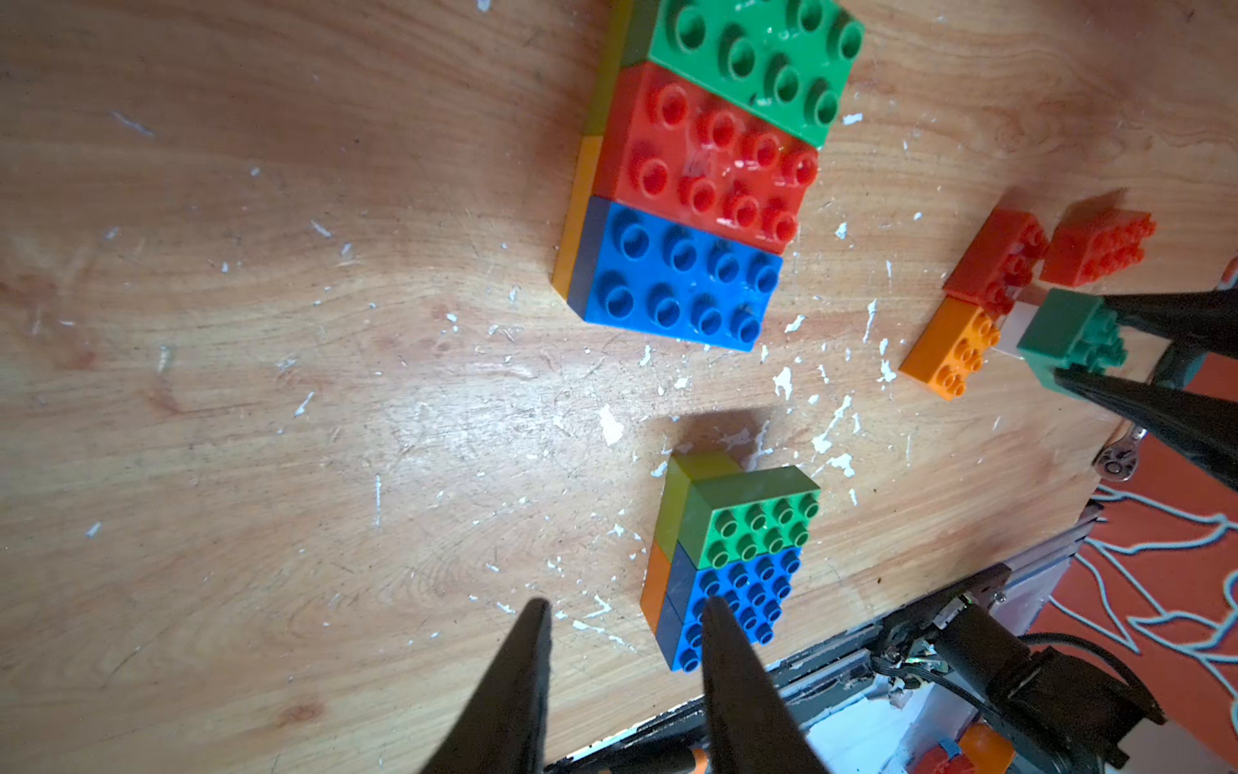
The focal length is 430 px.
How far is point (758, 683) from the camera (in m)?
0.071
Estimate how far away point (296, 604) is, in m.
0.165
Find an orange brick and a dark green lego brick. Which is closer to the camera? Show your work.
Orange brick: at (948, 353), depth ≈ 24.4 cm
Dark green lego brick: at (1072, 334), depth ≈ 21.0 cm
Depths: 21.0 < 24.4
Closer: dark green lego brick
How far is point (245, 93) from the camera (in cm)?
10.7
